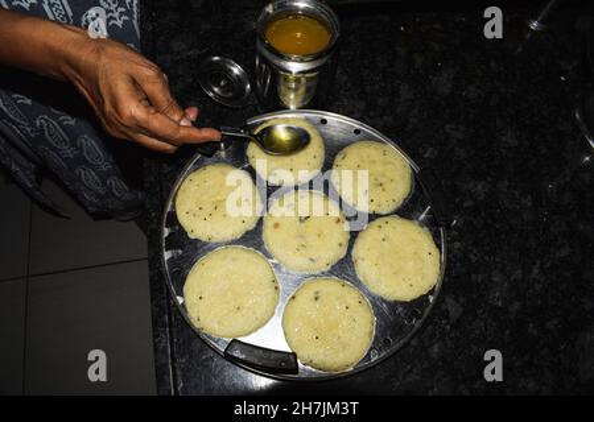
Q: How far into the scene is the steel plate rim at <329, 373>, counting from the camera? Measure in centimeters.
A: 48.0 centimeters
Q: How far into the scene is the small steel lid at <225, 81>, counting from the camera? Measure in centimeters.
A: 56.7 centimeters
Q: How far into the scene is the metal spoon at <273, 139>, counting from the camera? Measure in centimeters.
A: 53.9 centimeters
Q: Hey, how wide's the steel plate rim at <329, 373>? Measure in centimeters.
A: 24.9 centimeters
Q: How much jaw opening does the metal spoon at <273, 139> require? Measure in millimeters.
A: 29 millimeters
